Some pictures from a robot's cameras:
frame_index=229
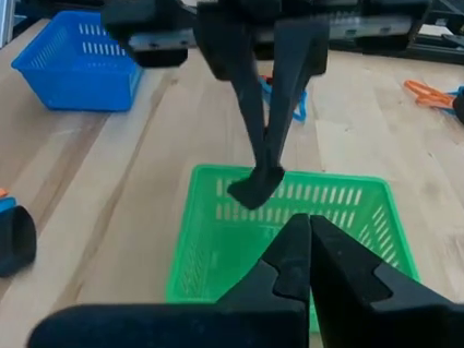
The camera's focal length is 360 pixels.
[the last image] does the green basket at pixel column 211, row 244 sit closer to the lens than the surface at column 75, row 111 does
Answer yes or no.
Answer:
yes
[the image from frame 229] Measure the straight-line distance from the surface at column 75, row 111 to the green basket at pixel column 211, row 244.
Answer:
approximately 235 mm
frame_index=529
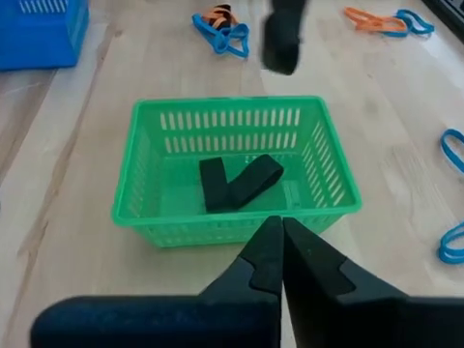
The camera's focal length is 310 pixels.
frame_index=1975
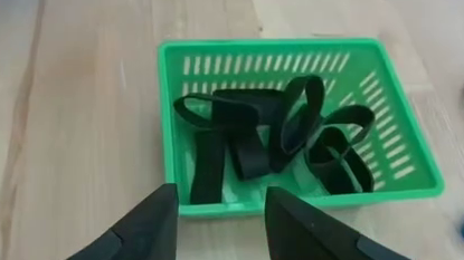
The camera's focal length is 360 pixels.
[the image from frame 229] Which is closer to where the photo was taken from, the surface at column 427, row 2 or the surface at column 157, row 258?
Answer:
the surface at column 427, row 2
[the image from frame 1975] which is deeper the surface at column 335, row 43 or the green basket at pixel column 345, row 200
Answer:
the surface at column 335, row 43
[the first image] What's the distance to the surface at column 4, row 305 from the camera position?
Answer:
approximately 252 mm
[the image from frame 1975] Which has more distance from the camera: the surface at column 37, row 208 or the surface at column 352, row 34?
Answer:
the surface at column 352, row 34
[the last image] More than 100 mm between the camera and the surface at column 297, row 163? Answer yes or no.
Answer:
yes
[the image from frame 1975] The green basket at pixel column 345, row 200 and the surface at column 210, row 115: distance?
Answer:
approximately 111 mm
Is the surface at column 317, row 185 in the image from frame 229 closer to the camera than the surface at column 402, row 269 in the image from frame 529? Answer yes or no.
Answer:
no
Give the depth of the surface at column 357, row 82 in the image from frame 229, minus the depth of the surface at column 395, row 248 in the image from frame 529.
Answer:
267 mm
